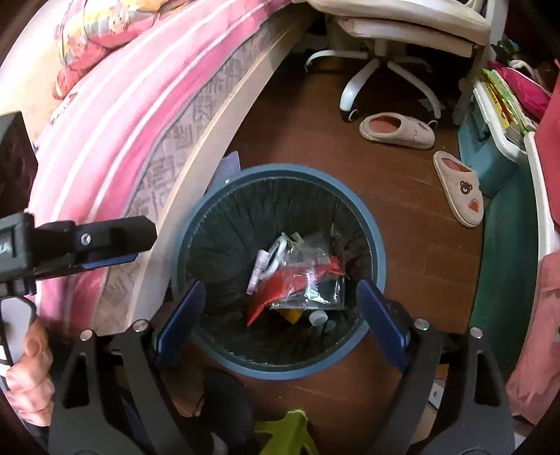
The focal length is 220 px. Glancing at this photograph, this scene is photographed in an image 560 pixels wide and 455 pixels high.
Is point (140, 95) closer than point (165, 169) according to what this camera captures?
Yes

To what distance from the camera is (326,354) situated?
201 millimetres

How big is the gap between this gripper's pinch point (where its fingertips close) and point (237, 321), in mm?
235

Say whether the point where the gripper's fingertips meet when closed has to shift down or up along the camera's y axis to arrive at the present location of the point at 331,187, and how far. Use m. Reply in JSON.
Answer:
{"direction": "up", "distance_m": 0.083}

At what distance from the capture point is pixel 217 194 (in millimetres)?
291

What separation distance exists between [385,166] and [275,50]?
50.5 centimetres

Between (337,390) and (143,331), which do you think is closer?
(143,331)

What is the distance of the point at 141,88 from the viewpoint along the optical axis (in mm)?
245

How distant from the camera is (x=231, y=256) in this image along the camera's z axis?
371 mm

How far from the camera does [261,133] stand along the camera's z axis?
0.699 metres

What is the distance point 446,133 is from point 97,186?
3.115ft

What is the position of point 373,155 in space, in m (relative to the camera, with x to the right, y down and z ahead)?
(0.280, -0.209, 0.585)

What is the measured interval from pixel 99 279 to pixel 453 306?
759 millimetres

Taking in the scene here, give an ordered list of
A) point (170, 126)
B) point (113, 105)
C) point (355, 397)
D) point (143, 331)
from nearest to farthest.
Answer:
point (143, 331) < point (113, 105) < point (170, 126) < point (355, 397)

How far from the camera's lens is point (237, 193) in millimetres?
307

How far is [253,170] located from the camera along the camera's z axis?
0.287 m

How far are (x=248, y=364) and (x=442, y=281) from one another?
1.663ft

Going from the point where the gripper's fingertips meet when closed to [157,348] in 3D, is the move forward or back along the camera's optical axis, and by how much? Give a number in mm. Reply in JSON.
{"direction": "back", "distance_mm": 68}

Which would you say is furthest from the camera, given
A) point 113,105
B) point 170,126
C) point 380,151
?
point 380,151

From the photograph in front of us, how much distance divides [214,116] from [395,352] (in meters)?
0.497

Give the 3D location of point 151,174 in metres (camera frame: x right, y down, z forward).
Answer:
(-0.223, -0.087, 0.318)

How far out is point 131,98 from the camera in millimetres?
238

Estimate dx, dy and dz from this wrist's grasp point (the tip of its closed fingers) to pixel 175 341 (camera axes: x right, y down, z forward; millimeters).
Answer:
(-46, 14, -54)

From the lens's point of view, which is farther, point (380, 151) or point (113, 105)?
point (380, 151)

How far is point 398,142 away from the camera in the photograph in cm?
55.9

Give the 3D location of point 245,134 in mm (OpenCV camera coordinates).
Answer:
(-124, -322, 715)

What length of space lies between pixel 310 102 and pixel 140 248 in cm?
79.2
